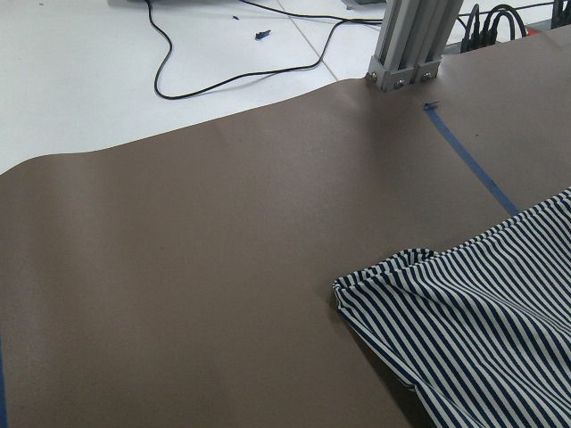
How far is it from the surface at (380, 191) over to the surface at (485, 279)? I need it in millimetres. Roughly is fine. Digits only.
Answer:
107
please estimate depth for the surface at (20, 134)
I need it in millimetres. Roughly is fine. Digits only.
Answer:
512
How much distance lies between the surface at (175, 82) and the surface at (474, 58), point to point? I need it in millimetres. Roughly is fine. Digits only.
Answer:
382
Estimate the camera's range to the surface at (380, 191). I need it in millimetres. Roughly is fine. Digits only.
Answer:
355
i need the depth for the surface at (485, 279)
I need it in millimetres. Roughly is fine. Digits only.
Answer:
308
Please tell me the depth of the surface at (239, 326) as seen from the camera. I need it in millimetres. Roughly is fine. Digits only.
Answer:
286
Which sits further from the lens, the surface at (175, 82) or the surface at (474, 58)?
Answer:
surface at (175, 82)
